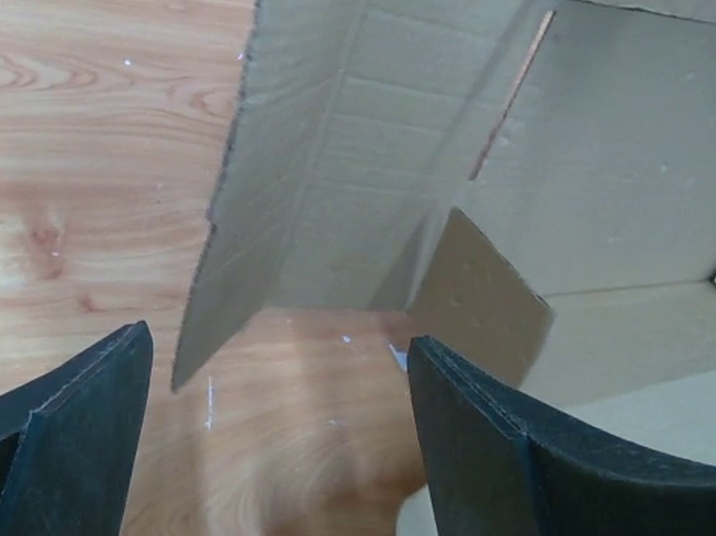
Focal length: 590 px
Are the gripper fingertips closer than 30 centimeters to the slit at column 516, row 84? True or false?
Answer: true
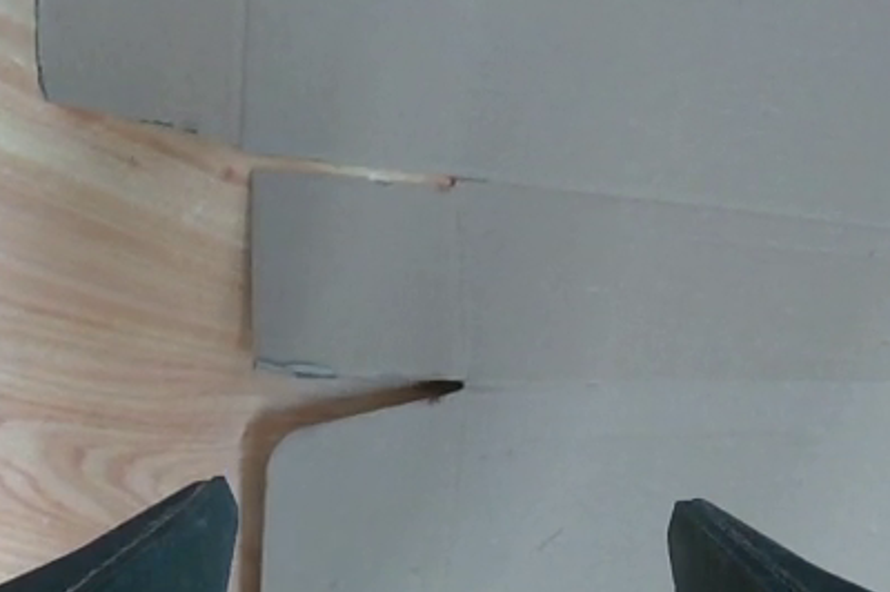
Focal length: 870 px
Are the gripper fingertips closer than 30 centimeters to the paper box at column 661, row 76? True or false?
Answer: true
